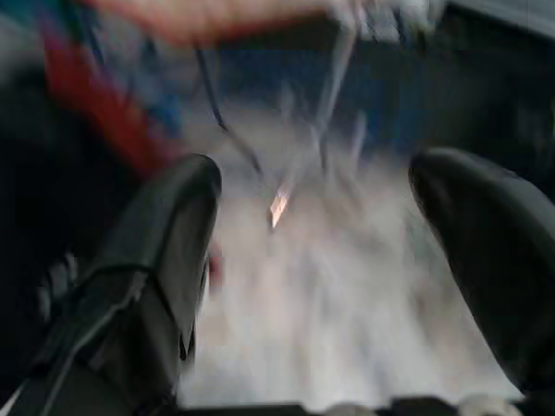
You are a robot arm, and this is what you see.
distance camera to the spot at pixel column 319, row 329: 1037 mm.
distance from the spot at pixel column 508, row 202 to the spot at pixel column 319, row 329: 1028 mm.
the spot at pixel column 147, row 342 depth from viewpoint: 71 mm.
